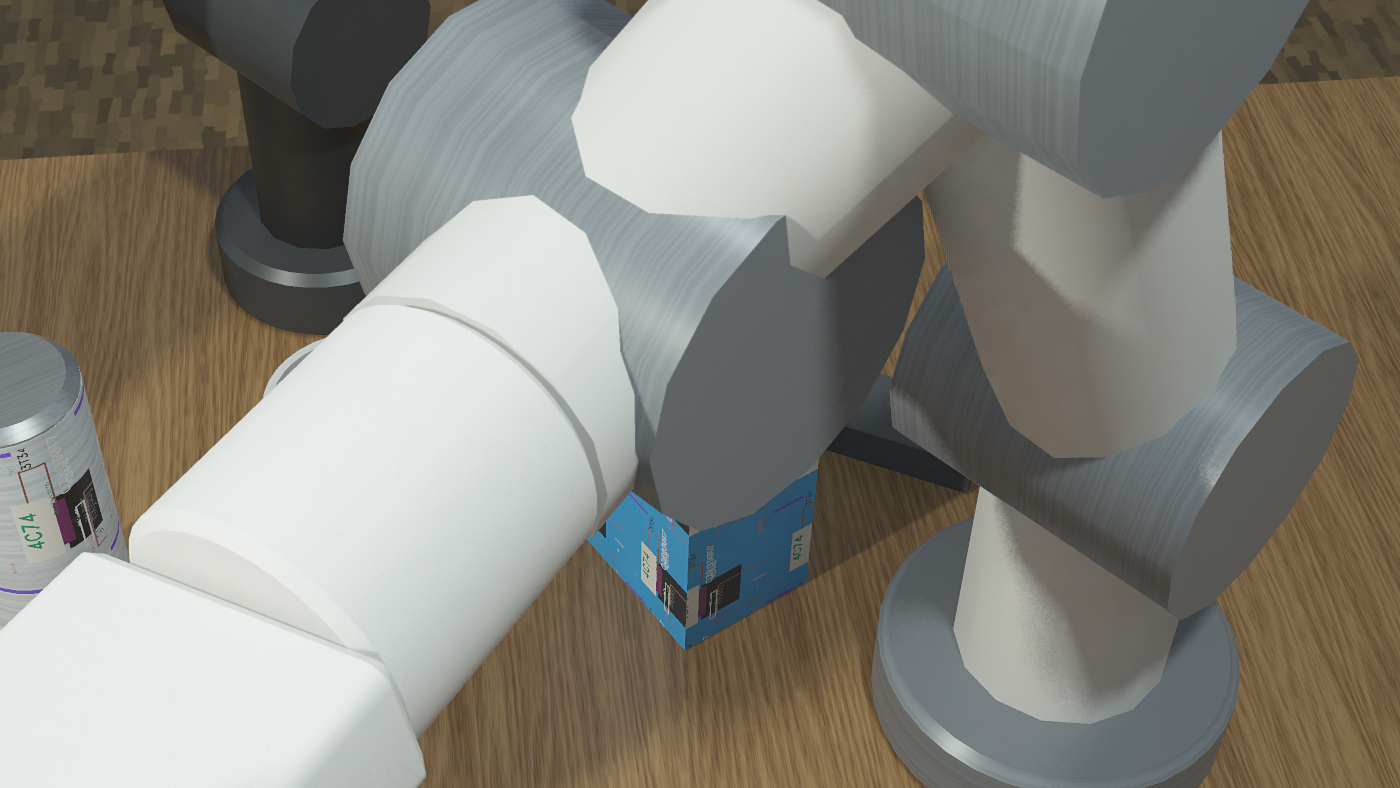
Not the pixel distance, the real one: how far is pixel <520, 641> from pixel <47, 434>? In cm, please.
Answer:
roughly 19 centimeters
distance from camera to pixel <63, 369>? In cm, please.
Answer:
It's roughly 68 centimeters from the lens.
How far away from the viewer does pixel <1306, 493> sit? In cm, please.
Answer:
83 centimeters from the camera.
Find the depth of pixel <314, 564>. In cm, please.
Answer:
I'd estimate 40 centimeters.
Let me know whether pixel <47, 434> is farther from the camera than 120 centimeters. Yes or no?
Answer:
no
How far off is pixel <1255, 486> from whoever took this picture? In cm, please.
Answer:
Somewhere near 62 centimeters.
I need to know which is nearer the camera, pixel <520, 641> or pixel <1091, 109>.
Answer:
Pixel <1091, 109> sits closer.
